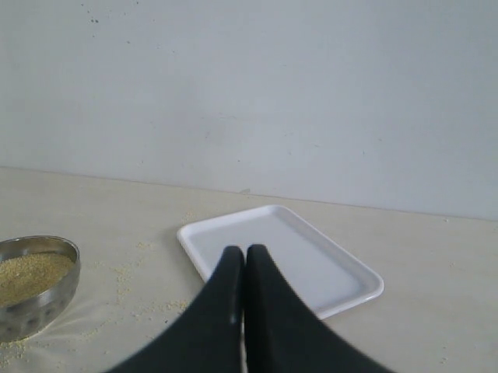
Would the metal bowl at [23, 318] appear on the right or left if this photo were shown unmirrored?
=> left
The metal bowl at [23, 318] would linger in the frame longest under a pan in which direction, right or left?
=> left
